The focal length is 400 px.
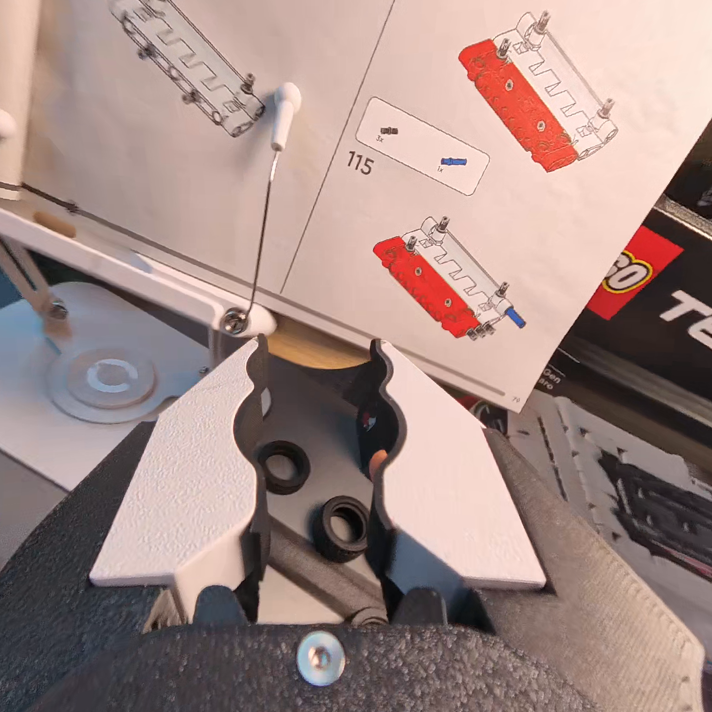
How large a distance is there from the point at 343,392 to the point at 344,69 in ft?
1.004

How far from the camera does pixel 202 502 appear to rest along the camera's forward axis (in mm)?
70

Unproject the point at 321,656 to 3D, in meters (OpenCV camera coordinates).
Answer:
(-0.005, 0.039, 0.050)

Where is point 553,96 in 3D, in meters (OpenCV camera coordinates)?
(0.076, -0.101, 0.171)

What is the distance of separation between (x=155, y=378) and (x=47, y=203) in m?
0.179

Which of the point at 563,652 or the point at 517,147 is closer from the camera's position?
the point at 563,652

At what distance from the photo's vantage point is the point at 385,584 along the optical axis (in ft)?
0.856

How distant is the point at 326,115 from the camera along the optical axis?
16.4 cm

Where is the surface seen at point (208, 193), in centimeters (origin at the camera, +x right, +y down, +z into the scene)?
(-6.3, -6.7, 16.6)

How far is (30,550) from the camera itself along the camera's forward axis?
59mm

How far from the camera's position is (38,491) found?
0.231 metres

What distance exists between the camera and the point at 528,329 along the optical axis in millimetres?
196

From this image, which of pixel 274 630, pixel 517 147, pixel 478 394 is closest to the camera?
pixel 274 630

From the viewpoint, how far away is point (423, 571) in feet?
0.221

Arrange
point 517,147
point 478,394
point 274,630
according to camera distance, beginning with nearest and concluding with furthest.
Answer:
point 274,630
point 517,147
point 478,394

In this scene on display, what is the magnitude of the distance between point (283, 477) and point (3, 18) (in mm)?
284

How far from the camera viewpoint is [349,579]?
0.902ft

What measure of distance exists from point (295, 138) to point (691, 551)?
28.9cm

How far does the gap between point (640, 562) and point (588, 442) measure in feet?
0.276

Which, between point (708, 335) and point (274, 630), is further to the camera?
point (708, 335)

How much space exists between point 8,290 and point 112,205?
258 mm

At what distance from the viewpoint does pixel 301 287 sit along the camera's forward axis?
18.1 cm
